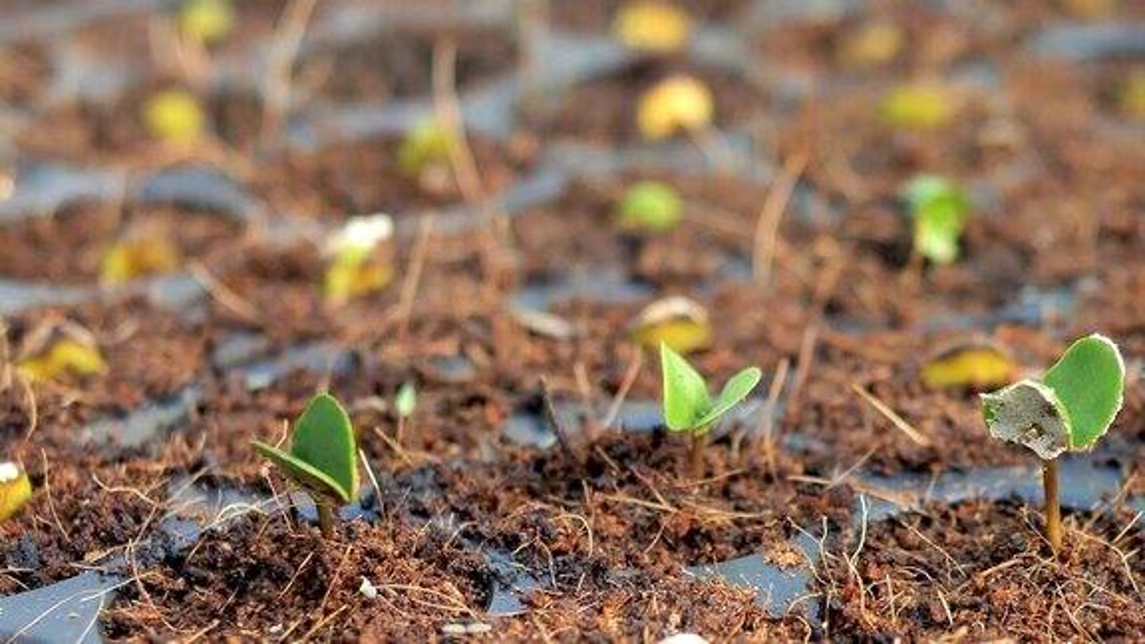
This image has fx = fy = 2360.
the single green leaf at <1088, 386> further than 250 millimetres from cam
Reply YES or NO.
YES.
Need depth of pixel <434, 495> from the camera. Use mm. Use a full sentence.
The camera is separated from pixel <434, 495> by 362 millimetres.
Do you think pixel <607, 285> or pixel <923, 505> is closer to the camera? Use a full sentence.
Between pixel <607, 285> and pixel <923, 505>, the lens is nearest to pixel <923, 505>.
Find the depth of pixel <857, 458>. Use mm. Use a full sentence.
Looking through the camera, pixel <857, 458> is about 374 millimetres away.
